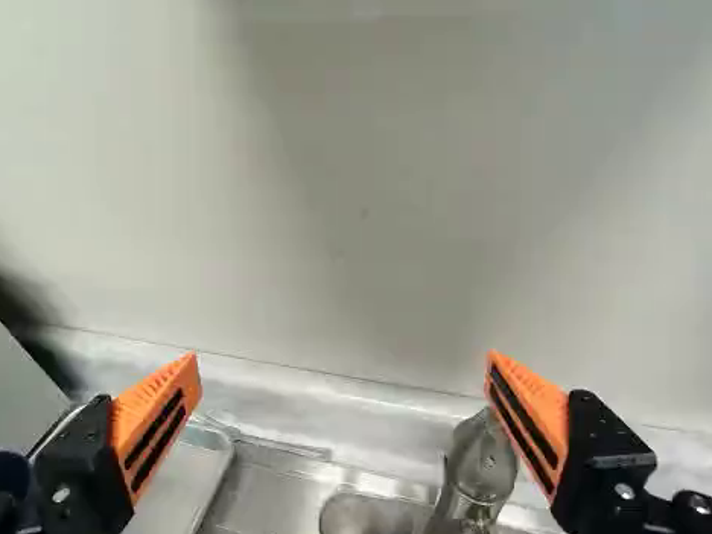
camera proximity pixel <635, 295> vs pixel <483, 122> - Pixel <483, 122>.
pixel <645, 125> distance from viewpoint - 0.211 meters.
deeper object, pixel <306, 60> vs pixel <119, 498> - Pixel <306, 60>.
